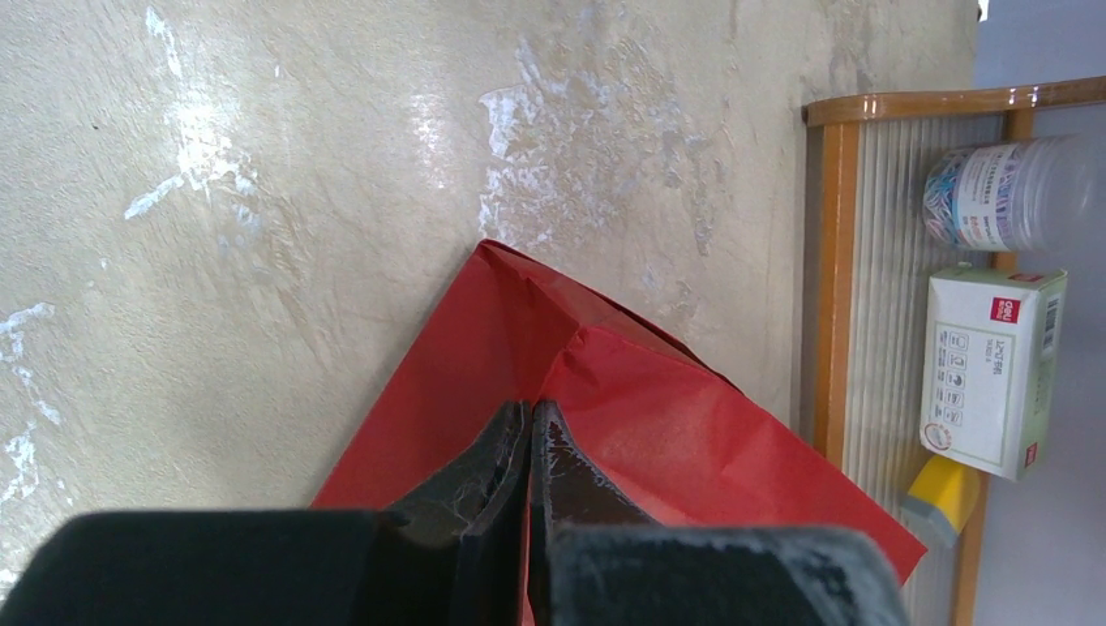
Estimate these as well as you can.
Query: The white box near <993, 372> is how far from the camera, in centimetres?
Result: 30.5 centimetres or so.
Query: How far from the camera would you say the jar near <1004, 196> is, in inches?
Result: 10.8 inches, roughly.
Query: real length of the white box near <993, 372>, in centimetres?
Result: Somewhere around 11.4 centimetres.
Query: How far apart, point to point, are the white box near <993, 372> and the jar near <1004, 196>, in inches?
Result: Looks like 3.8 inches.
